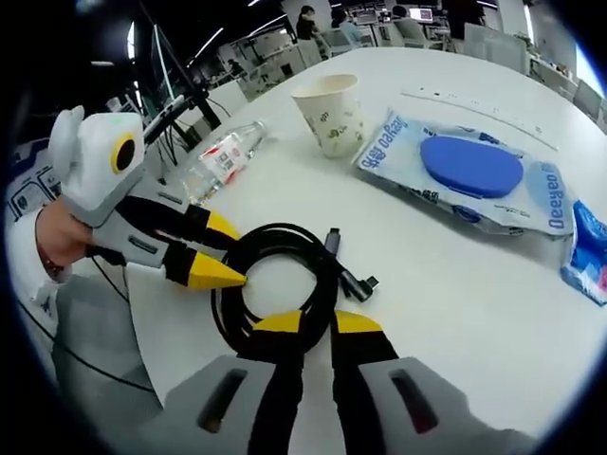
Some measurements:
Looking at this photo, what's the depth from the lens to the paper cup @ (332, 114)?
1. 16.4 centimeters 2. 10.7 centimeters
1.
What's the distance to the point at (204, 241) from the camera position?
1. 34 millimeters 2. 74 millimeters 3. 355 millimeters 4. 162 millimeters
4.
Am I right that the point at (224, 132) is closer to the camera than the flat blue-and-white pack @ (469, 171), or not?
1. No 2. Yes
1.
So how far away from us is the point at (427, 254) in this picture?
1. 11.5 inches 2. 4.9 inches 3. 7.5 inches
2.
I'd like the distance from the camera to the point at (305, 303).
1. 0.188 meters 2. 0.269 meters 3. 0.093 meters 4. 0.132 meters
4.
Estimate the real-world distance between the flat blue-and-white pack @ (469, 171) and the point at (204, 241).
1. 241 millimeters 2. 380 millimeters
1.
